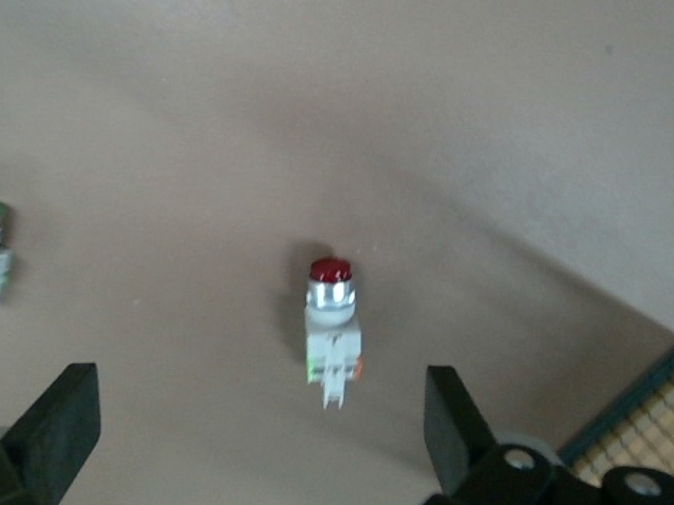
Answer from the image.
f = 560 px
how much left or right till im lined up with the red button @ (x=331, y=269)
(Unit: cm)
Roughly 3.0 centimetres right.
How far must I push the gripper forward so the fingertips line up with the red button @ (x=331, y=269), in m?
The red button @ (x=331, y=269) is 0.158 metres ahead.
